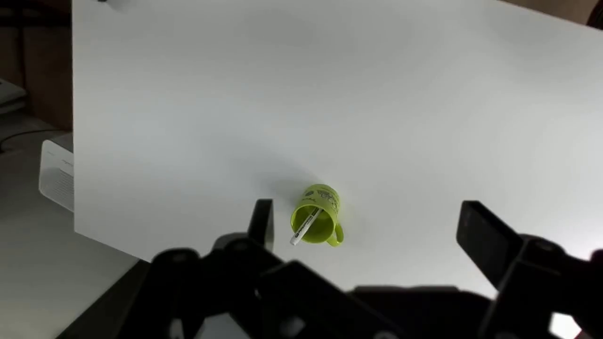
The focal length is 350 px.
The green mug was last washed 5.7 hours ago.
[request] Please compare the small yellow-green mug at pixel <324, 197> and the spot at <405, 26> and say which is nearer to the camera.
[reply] The spot at <405, 26>.
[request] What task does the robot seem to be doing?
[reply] It seems to be putting a pen or marker into a mug, or taking it out.
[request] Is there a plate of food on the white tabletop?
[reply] No, there is no plate of food on it.
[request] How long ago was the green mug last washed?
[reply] The green mug was last washed 5.7 hours ago.
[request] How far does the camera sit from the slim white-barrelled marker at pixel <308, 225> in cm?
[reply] 66.4 cm.
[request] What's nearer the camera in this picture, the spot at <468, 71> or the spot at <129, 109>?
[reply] The spot at <468, 71>.
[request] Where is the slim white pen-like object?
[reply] In the green mug
